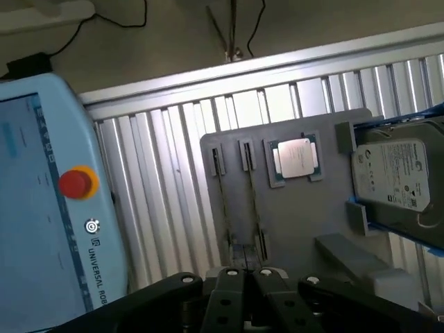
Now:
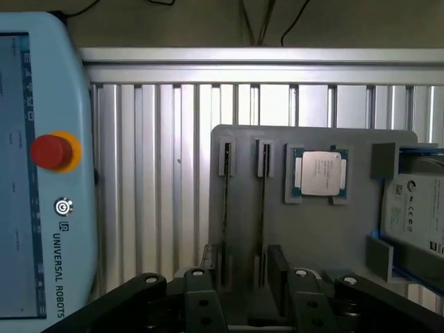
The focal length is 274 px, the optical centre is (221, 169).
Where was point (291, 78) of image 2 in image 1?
[256, 84]
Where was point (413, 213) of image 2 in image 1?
[373, 175]
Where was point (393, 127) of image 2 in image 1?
[349, 107]
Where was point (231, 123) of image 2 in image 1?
[214, 130]
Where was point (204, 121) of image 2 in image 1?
[192, 134]
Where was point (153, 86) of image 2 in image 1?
[144, 113]
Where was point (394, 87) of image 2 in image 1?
[344, 74]
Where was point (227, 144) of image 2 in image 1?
[213, 150]
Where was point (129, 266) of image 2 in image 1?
[153, 264]
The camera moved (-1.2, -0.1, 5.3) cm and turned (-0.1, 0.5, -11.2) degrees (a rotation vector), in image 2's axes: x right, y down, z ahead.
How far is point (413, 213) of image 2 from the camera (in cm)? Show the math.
In image 1: (373, 175)
Lens distortion: small
With the camera's turn undone = (373, 175) rotated by (0.1, -0.5, 11.2) degrees = (366, 204)
Parallax in x = 366 − 413 = -47 px
Pixels from centre = 366 − 221 = 145 px
Depth = (focal length × move right − pixels from centre × move ahead) / parallax = (274 × (-1.2) − 145 × 5.3) / (-47) = (-328.8 − 768.5) / (-47) = -1097.3 / (-47) = 23.3 cm
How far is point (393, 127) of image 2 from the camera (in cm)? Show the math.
In image 1: (349, 107)
Lens distortion: small
With the camera's turn undone = (349, 107) rotated by (0.1, -0.5, 11.2) degrees = (356, 132)
Parallax in x = 356 − 393 = -37 px
Pixels from centre = 356 − 221 = 135 px
Depth = (focal length × move right − pixels from centre × move ahead) / parallax = (274 × (-1.2) − 135 × 5.3) / (-37) = (-328.8 − 715.5) / (-37) = -1044.3 / (-37) = 28.2 cm
